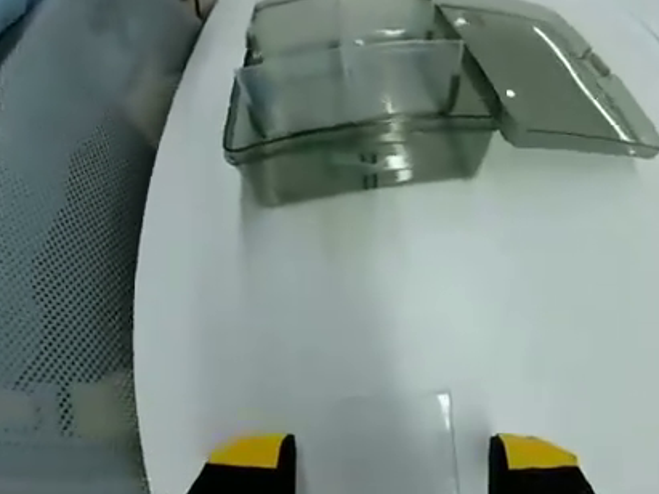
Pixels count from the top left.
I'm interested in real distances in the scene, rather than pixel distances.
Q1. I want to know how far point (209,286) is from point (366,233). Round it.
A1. about 8 cm

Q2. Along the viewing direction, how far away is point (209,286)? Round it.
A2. about 16 cm

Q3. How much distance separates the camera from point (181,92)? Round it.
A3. about 24 cm

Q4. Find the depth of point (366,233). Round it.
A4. about 16 cm

